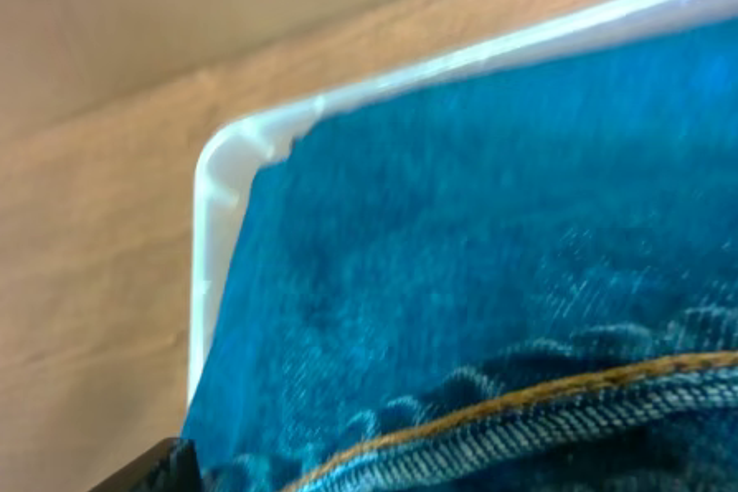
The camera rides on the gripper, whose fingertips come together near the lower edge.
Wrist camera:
To point right at the container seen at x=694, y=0, I need to shift 13.4 cm to the right and 8.2 cm up.
In the pointing direction, the distance still to close between the jaws and the container is 16.7 cm.
